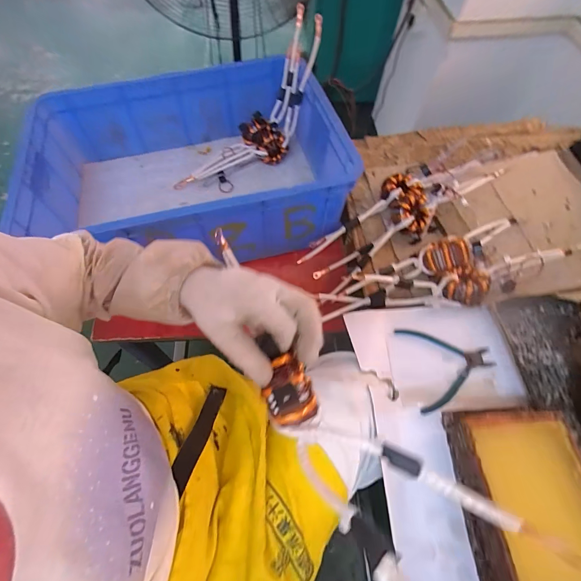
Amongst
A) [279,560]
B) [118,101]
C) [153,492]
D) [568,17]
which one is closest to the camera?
[153,492]

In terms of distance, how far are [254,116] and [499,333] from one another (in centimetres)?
68.3

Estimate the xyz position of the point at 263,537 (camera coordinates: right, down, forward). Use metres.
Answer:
(-0.031, 0.263, 0.378)

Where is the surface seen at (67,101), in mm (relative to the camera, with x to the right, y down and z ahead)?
(-510, -434, 675)

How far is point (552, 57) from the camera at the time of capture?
43.97 inches

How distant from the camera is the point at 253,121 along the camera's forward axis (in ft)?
2.51

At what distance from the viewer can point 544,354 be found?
1.831 feet

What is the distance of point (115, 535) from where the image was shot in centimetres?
23.8

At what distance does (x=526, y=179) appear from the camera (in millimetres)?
748

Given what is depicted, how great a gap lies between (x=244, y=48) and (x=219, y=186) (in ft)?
3.19

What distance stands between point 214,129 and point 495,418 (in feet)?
2.71

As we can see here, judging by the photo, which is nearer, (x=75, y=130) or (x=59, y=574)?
(x=59, y=574)

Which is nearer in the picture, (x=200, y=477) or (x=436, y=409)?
(x=200, y=477)

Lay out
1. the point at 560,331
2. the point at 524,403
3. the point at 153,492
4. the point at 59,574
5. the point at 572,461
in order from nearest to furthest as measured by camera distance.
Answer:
the point at 59,574, the point at 153,492, the point at 572,461, the point at 524,403, the point at 560,331

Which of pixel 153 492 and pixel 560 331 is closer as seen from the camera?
pixel 153 492

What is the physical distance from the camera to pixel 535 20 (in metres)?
1.03

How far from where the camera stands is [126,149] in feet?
2.63

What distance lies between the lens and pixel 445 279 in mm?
586

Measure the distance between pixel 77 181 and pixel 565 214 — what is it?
3.643 feet

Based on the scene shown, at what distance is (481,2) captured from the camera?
38.66 inches

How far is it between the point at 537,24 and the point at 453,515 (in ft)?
4.65

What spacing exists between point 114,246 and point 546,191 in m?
0.87

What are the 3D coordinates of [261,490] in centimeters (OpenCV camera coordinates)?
(-3.6, 22.8, 40.2)
